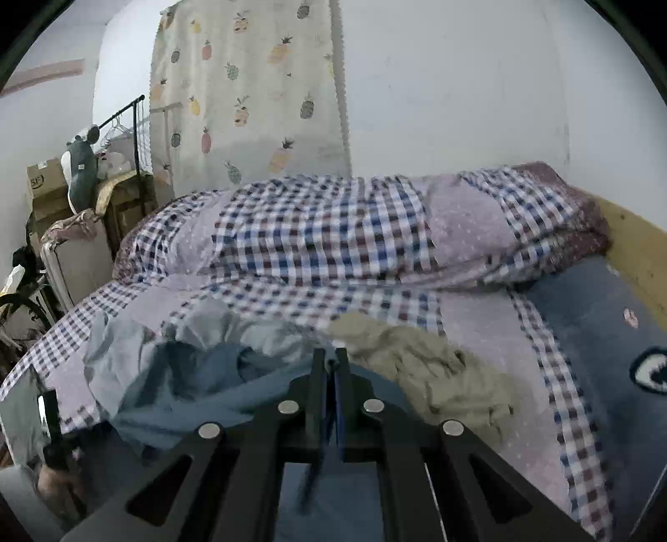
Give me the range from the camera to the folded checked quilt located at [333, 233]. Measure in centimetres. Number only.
69.3
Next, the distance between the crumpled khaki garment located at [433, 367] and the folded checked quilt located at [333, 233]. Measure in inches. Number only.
17.3
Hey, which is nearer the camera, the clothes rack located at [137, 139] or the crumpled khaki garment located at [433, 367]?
crumpled khaki garment
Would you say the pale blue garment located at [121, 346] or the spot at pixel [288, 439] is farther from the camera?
pale blue garment located at [121, 346]
